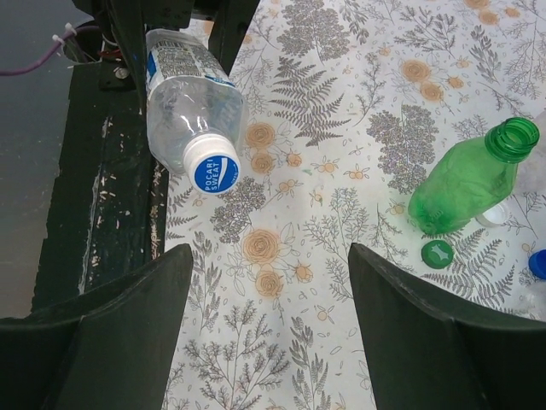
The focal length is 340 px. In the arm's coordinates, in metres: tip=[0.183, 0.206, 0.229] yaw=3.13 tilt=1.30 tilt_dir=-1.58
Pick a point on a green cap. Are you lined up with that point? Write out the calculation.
Green cap: at (437, 254)
Going straight down, the gripper lands at: (275, 314)
Offset right in the picture: about 0.169 m
Offset up in the picture: about 0.058 m
Picture right, in the arm's axes = (cos(yaw), sin(yaw)) = (cos(3.13), sin(3.13)) = (-1.000, 0.012)
Picture up, in the arm's axes = (-sin(yaw), cos(yaw)) = (-0.012, -1.000)
Move = offset right * picture right + offset up * picture up = 0.169 * (-1.000, 0.012) + 0.058 * (-0.012, -1.000) = (-0.170, -0.056) m
Goal = tip + move = (0.183, 0.206) + (-0.170, -0.056) = (0.013, 0.150) m
Distance to move = sqrt((-0.170)^2 + (-0.056)^2) = 0.179 m
Lined up (within 0.02 m)? 0.179 >= 0.02, so no
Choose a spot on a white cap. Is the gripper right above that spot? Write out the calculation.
White cap: at (211, 162)
Going straight down, the gripper lands at: (275, 314)
Offset right in the picture: about -0.033 m
Offset up in the picture: about 0.052 m
Picture right, in the arm's axes = (cos(yaw), sin(yaw)) = (cos(3.13), sin(3.13)) = (-1.000, 0.012)
Picture up, in the arm's axes = (-sin(yaw), cos(yaw)) = (-0.012, -1.000)
Move = offset right * picture right + offset up * picture up = -0.033 * (-1.000, 0.012) + 0.052 * (-0.012, -1.000) = (0.032, -0.052) m
Goal = tip + move = (0.183, 0.206) + (0.032, -0.052) = (0.215, 0.154) m
Distance to move = sqrt(0.032^2 + (-0.052)^2) = 0.061 m
Lined up (within 0.02 m)? 0.061 >= 0.02, so no
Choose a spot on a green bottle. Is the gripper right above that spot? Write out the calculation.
Green bottle: at (473, 178)
Going straight down, the gripper lands at: (275, 314)
Offset right in the picture: about 0.161 m
Offset up in the picture: about 0.090 m
Picture right, in the arm's axes = (cos(yaw), sin(yaw)) = (cos(3.13), sin(3.13)) = (-1.000, 0.012)
Picture up, in the arm's axes = (-sin(yaw), cos(yaw)) = (-0.012, -1.000)
Move = offset right * picture right + offset up * picture up = 0.161 * (-1.000, 0.012) + 0.090 * (-0.012, -1.000) = (-0.162, -0.088) m
Goal = tip + move = (0.183, 0.206) + (-0.162, -0.088) = (0.021, 0.118) m
Distance to move = sqrt((-0.162)^2 + (-0.088)^2) = 0.184 m
Lined up (within 0.02 m)? 0.184 >= 0.02, so no
